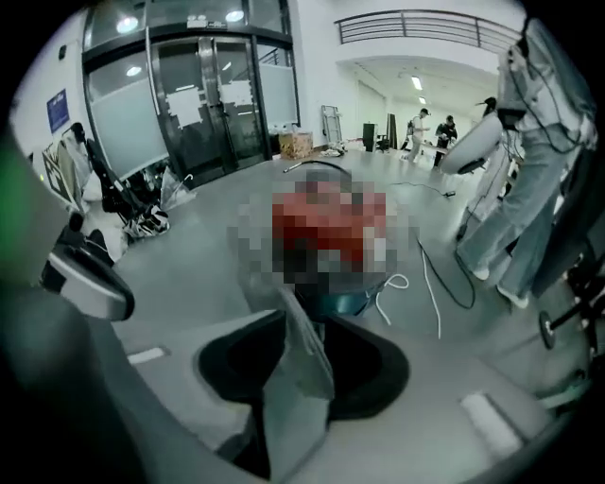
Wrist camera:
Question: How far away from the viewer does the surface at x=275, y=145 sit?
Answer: approximately 2642 mm

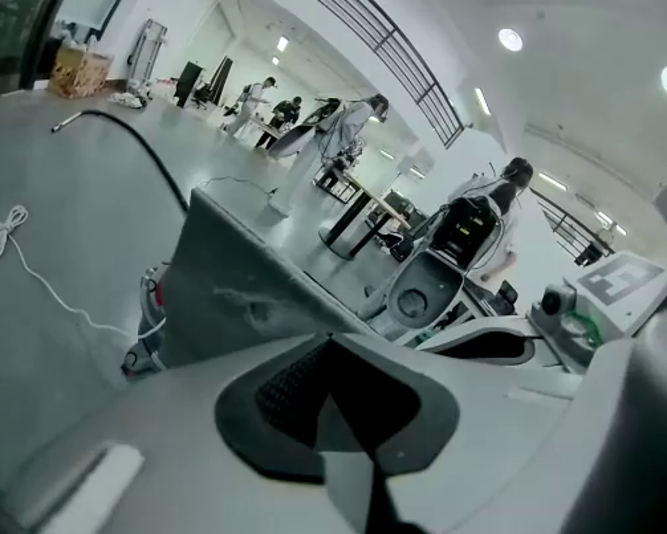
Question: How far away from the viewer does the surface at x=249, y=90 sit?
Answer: approximately 2893 mm

